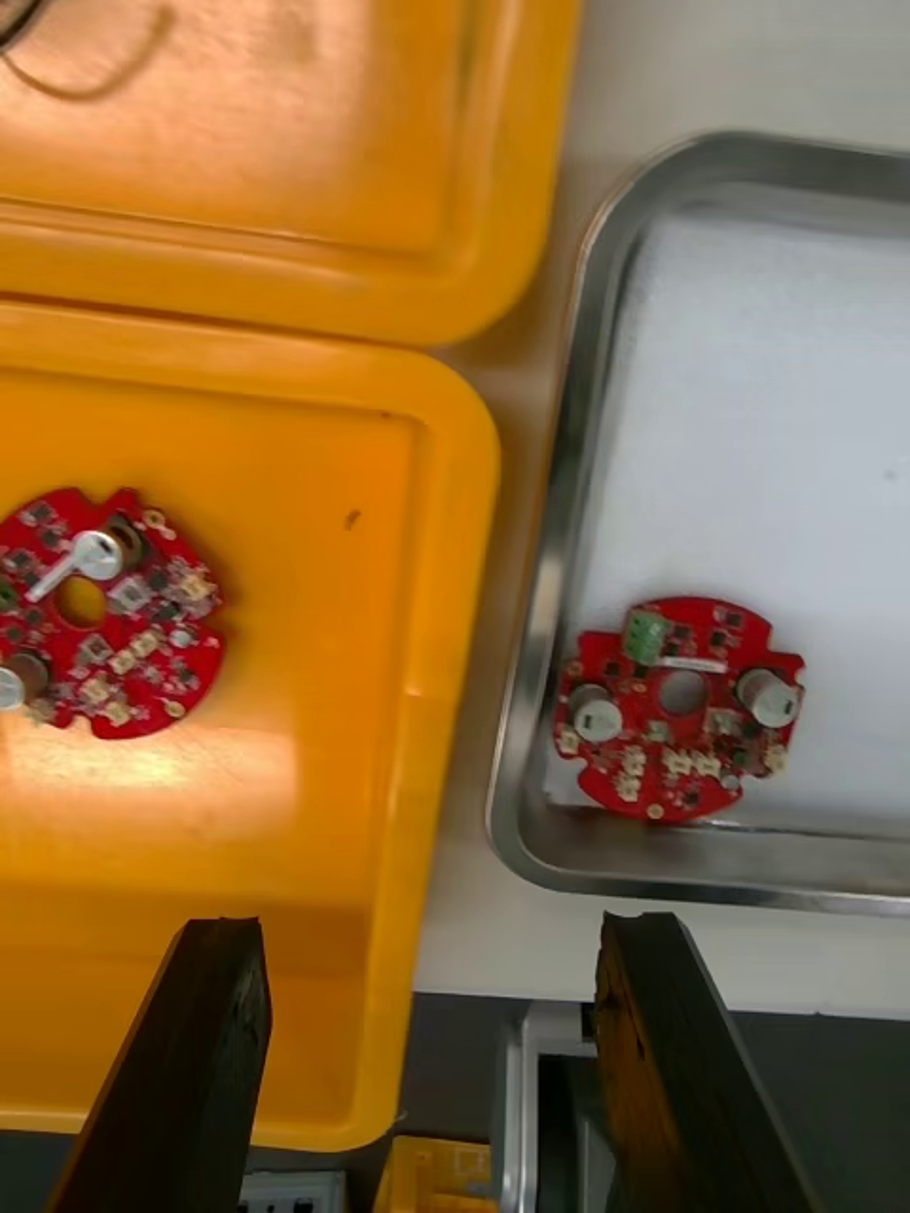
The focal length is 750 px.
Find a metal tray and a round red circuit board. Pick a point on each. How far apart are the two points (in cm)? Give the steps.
Metal tray: pixel (785, 292), depth ≈ 22.9 cm
Round red circuit board: pixel (150, 651), depth ≈ 25.8 cm
Gap in the image plane ≈ 23.6 cm
Depth gap = 25.8 - 22.9 = 2.9 cm
Total distance = √(gap in the image plane² + depth gap²) = √(23.6² + 2.9²) = 23.8 cm
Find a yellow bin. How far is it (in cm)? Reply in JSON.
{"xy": [359, 154], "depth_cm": 21.3}
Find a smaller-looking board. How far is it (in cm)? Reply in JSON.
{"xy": [681, 709], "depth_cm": 27.8}
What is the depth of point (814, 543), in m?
0.260
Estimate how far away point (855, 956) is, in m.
0.350
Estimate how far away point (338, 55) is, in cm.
20.4
